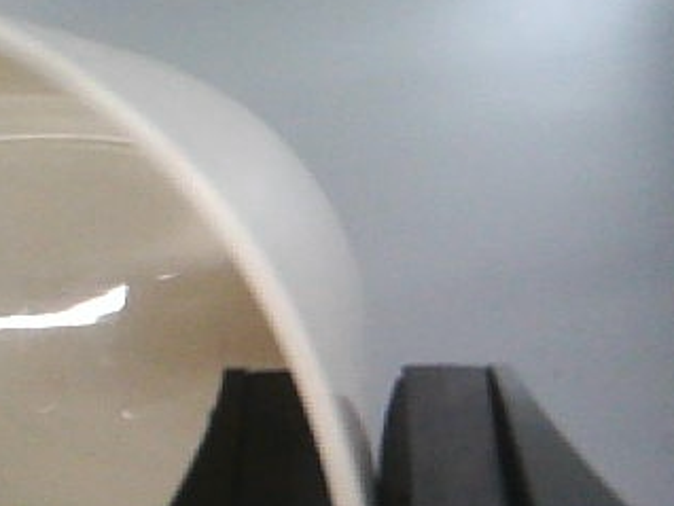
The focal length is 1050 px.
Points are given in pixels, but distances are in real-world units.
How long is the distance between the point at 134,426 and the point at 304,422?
8.6cm

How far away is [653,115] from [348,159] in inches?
15.51

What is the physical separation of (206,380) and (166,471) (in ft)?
0.05

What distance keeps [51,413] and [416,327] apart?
1.01 m

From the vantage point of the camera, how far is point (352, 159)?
1.33m

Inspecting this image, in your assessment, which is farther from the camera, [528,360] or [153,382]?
[528,360]

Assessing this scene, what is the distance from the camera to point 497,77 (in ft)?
4.56

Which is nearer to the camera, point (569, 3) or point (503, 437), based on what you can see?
point (503, 437)

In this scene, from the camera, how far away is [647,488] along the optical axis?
3.493 ft

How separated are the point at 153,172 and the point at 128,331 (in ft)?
0.09

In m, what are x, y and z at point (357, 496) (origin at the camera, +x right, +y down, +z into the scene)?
(0.002, 0.021, 0.093)

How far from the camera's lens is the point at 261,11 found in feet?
4.94

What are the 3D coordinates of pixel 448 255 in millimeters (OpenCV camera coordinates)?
(131, 2, 1238)

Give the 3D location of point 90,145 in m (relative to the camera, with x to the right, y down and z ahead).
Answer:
(-0.040, -0.018, 0.171)

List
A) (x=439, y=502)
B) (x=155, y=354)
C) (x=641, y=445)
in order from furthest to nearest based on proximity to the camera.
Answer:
(x=641, y=445), (x=155, y=354), (x=439, y=502)

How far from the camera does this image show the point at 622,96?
134.9 centimetres

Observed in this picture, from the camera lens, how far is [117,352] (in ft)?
0.60

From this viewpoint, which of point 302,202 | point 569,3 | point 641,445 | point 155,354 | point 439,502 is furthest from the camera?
point 569,3

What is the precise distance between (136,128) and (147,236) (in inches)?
2.92

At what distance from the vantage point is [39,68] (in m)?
0.12

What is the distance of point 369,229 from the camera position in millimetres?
1267

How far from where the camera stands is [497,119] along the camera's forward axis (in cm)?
134.7

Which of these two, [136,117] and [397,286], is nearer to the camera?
[136,117]
